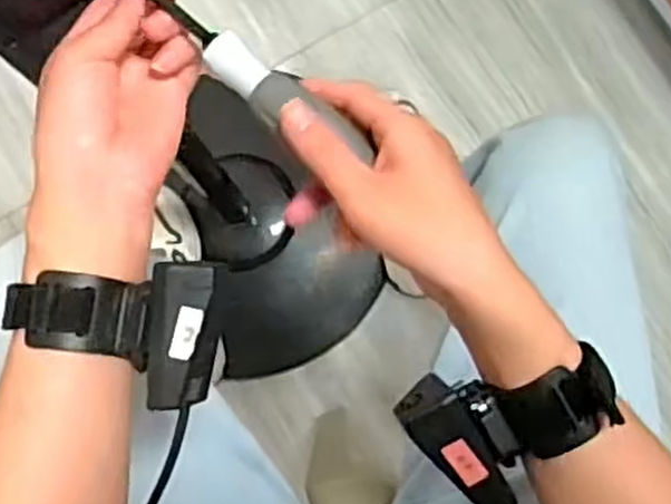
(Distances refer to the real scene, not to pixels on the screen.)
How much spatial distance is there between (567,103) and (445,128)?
0.569ft

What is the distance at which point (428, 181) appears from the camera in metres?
0.396

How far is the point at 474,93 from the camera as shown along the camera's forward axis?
1.204 meters

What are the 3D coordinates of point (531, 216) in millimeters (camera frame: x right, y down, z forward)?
(144, -27, 622)

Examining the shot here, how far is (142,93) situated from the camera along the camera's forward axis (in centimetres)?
45.8

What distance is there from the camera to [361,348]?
3.782 ft

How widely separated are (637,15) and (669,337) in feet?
1.527

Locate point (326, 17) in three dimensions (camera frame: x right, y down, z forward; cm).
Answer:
(-1.3, -35.2, 125.8)

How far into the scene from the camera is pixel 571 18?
1224mm

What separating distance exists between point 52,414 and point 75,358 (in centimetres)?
2.6

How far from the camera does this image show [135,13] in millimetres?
449

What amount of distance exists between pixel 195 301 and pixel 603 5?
1014 millimetres

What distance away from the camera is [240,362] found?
1.164 m

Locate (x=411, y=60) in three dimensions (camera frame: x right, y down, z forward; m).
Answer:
(0.113, -0.282, 1.235)

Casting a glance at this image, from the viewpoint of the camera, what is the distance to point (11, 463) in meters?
0.397

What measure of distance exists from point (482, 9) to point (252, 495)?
0.859m

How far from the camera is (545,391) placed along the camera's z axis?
0.392 meters

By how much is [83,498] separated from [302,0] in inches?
38.77
